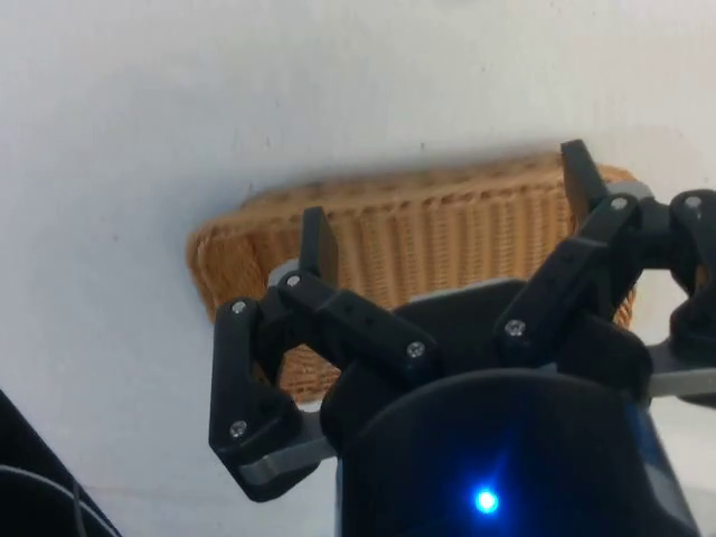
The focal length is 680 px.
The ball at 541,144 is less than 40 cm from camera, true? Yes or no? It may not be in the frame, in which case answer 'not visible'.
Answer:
not visible
